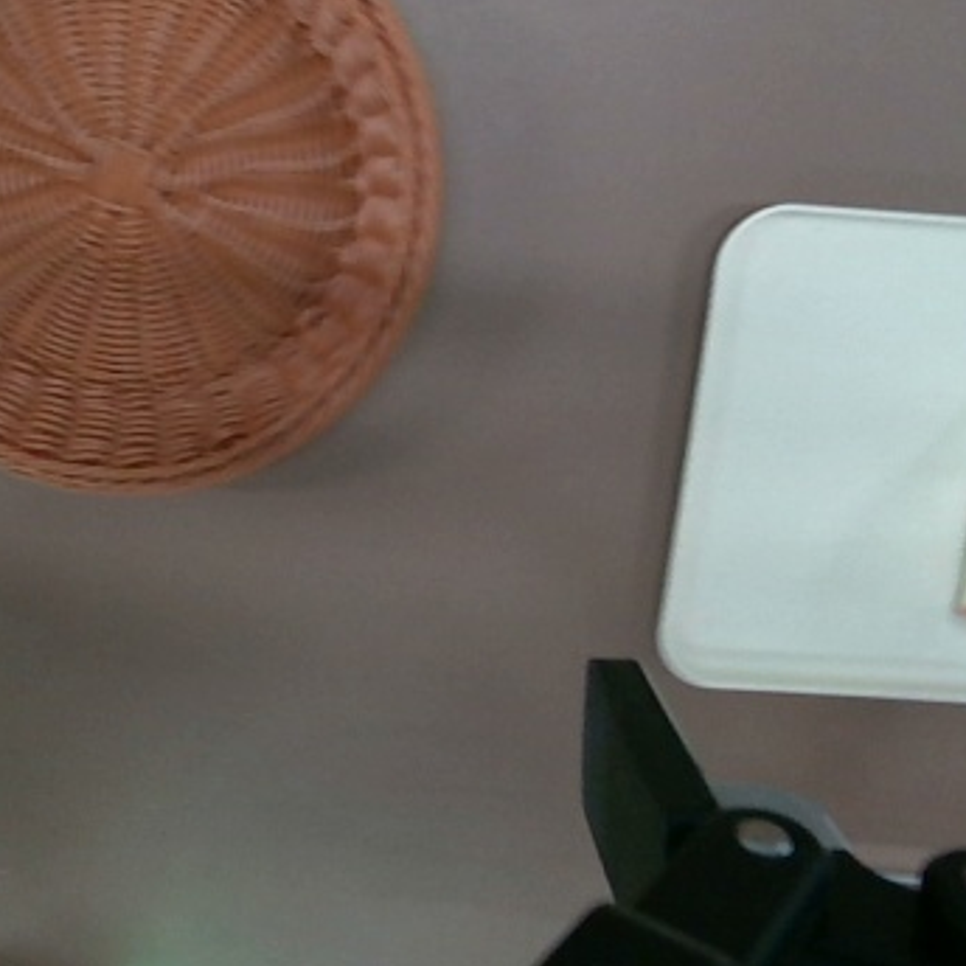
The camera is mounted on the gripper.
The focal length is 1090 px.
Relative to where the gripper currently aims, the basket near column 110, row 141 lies 10.1 centimetres to the left and 7.8 centimetres up.
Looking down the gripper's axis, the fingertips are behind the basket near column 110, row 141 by 37.2 centimetres.
